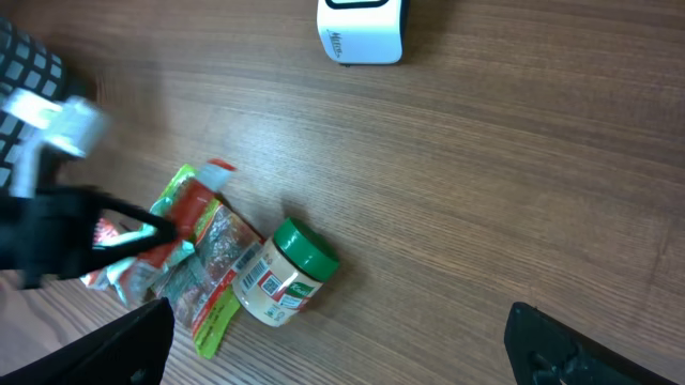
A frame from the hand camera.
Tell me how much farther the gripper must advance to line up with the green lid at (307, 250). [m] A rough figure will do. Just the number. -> 0.18
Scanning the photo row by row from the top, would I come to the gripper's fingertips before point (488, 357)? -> yes
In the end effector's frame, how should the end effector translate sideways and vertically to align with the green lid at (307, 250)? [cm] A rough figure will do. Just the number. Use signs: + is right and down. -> [-3, 10]
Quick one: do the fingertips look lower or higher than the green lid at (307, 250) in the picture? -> lower
